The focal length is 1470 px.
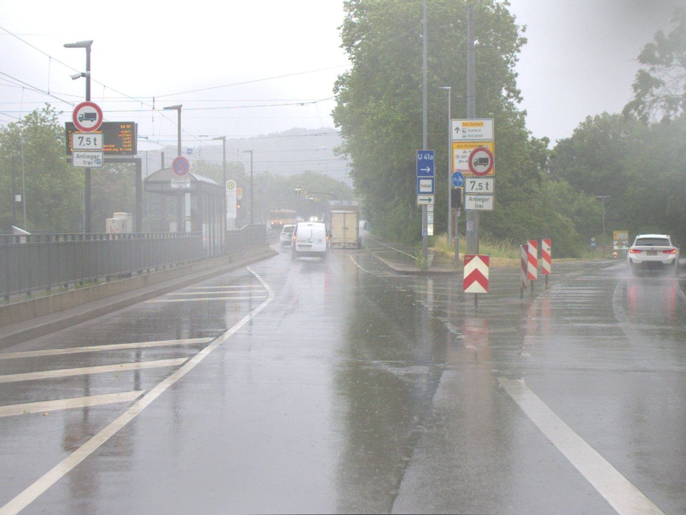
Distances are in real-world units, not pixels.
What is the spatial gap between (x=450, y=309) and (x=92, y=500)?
26.1 feet

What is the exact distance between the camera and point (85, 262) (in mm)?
25687

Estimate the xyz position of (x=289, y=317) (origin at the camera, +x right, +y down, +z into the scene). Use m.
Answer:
(-1.07, 1.19, 29.30)

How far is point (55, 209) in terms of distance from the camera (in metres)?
28.3

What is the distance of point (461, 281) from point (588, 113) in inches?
163

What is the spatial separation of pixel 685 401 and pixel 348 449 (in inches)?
262

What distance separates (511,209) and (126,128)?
7748mm

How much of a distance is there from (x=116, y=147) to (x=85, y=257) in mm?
3493

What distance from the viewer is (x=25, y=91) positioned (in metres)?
28.2

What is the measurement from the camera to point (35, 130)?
92.5 feet

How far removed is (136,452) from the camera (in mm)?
28549

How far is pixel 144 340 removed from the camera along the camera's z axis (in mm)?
28514

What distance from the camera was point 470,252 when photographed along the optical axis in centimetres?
2935

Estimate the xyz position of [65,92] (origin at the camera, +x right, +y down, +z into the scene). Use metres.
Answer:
(-5.33, -3.14, 28.23)

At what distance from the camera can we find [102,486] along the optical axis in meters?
28.6

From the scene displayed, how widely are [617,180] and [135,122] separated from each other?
9.52 m

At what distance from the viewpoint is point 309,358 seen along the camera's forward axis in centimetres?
2925

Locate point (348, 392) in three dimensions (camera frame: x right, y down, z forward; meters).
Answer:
(0.11, 2.66, 29.30)
